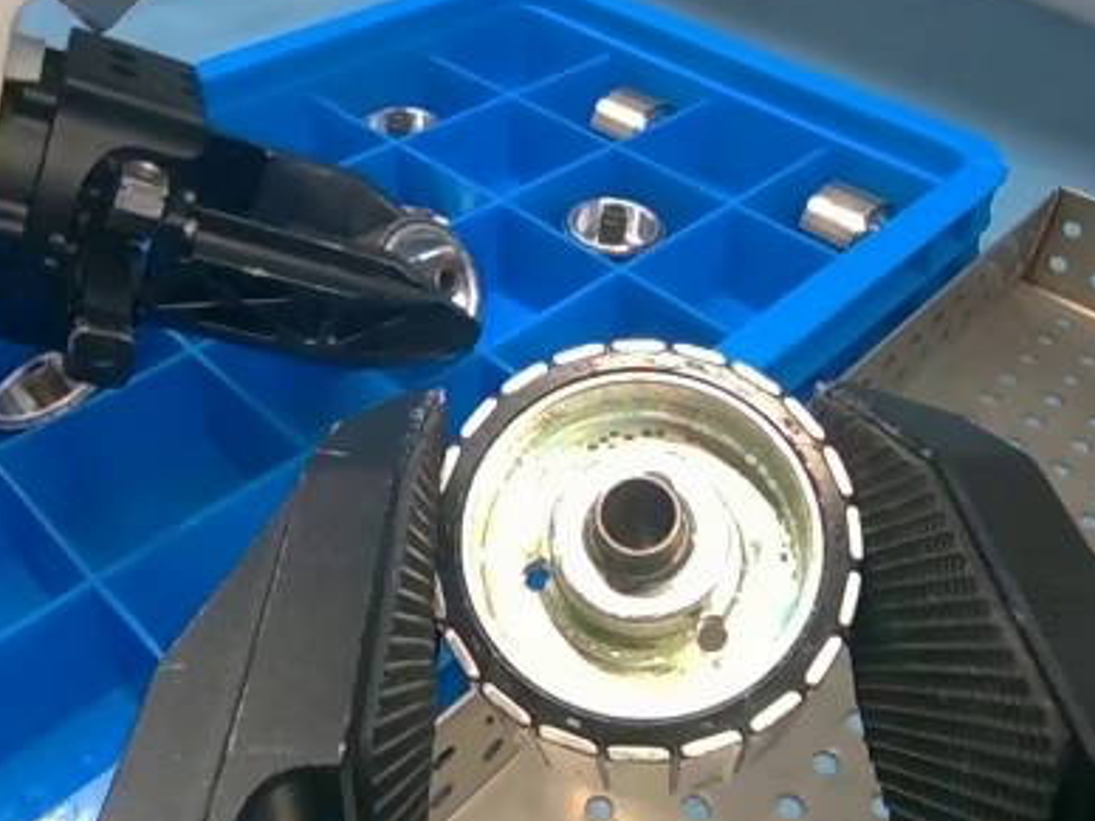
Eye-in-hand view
What's the minimum gripper opening that fits around the toothed metal roller seen at (x=647, y=540) in centimeters?
=> 3.4
Distance of the toothed metal roller seen at (x=647, y=540) from the lens in centimeters?
=> 8.4
